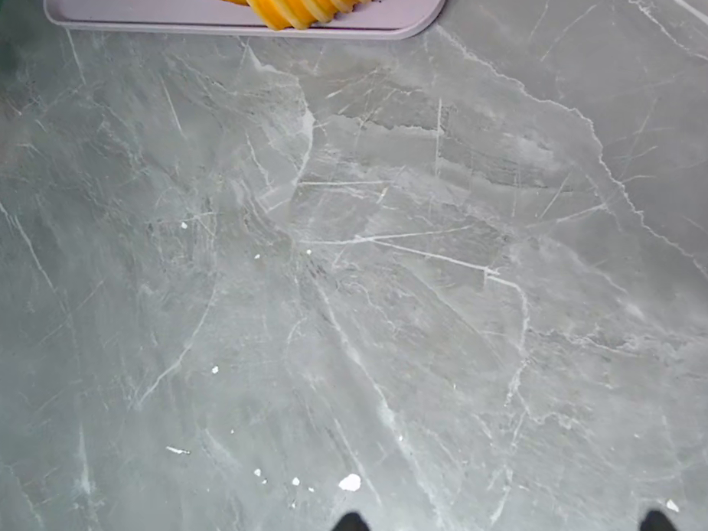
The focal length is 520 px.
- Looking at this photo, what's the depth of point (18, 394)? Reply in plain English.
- The distance from the camera to point (18, 394) is 460 millimetres.
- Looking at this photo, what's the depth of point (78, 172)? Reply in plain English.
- The distance from the camera to point (78, 172) is 486 millimetres.
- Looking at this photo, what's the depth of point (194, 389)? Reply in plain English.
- The distance from the camera to point (194, 389) is 383 millimetres.
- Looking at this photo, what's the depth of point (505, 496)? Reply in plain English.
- The distance from the camera to point (505, 496) is 264 millimetres.
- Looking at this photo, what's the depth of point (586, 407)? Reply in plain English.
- The distance from the camera to point (586, 407) is 250 millimetres.
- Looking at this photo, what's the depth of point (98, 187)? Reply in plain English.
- The distance from the camera to point (98, 187) is 471 millimetres.
